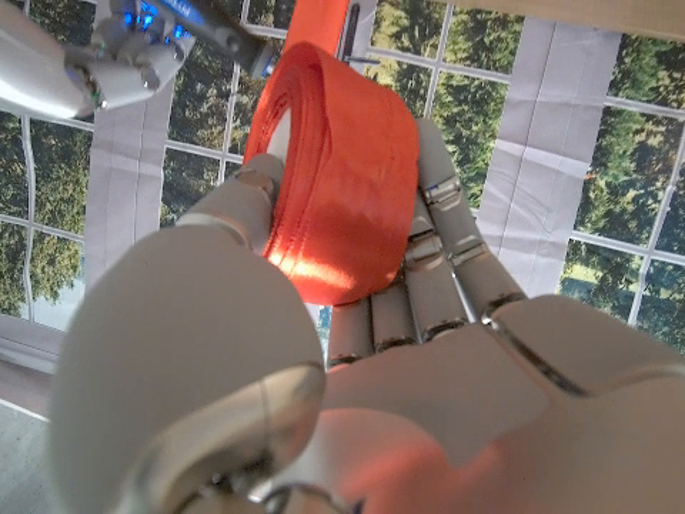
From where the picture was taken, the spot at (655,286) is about 20 inches away.
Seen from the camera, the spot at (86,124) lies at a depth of 24 inches.
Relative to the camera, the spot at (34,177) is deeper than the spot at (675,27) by 7 inches.
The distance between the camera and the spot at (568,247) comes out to 20 inches.
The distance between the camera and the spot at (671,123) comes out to 19 inches.
